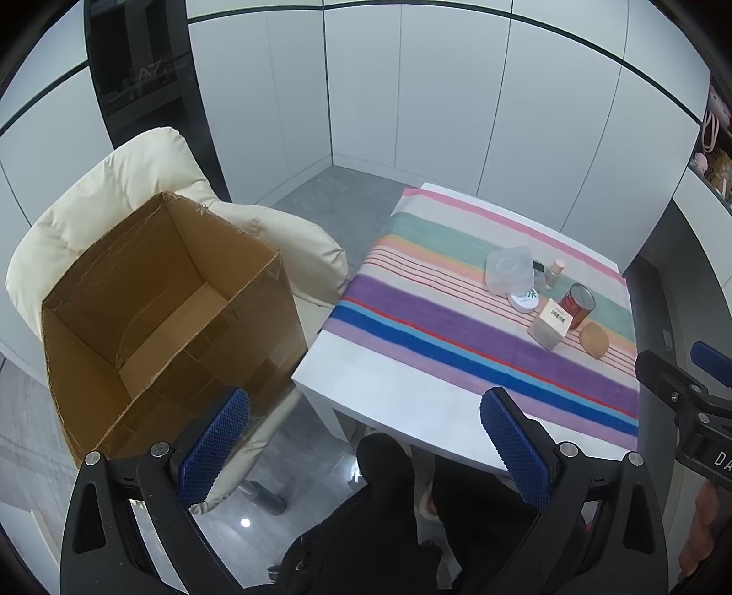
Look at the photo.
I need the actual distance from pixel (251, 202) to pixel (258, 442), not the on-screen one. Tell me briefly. Roughly 116.8 cm in a straight line.
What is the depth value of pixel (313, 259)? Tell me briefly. Roughly 41.6 cm from the viewpoint.
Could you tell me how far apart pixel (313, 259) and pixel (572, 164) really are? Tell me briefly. Roughly 118.4 cm in a straight line.
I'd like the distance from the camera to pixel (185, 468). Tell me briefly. 5.7 cm from the camera.
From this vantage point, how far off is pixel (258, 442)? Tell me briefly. The depth is 35.7 cm.
